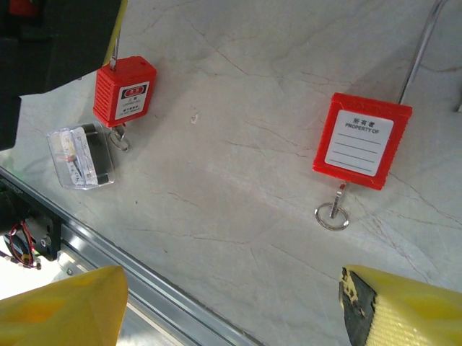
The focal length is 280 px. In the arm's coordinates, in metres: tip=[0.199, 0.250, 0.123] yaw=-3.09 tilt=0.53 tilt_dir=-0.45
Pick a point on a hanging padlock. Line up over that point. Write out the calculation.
Hanging padlock: pixel (124, 91)
Going straight down, the gripper lands at: (308, 193)
Gap right in the picture ~ -0.125 m
Gap up in the picture ~ 0.071 m
Picture right, in the arm's axes = (cos(yaw), sin(yaw)) = (cos(-3.09), sin(-3.09)) = (-0.999, -0.052)
Picture up, in the arm's axes = (-sin(yaw), cos(yaw)) = (0.052, -0.999)
Move = gap right * picture right + gap up * picture up = -0.125 * (-0.999, -0.052) + 0.071 * (0.052, -0.999) = (0.129, -0.064) m
Goal = tip + move = (0.199, 0.250) + (0.129, -0.064) = (0.328, 0.186) m
Length of the move = sqrt(0.129**2 + (-0.064)**2) = 0.144 m
Lined up already (within 0.02 m)? 0.144 >= 0.02, so no
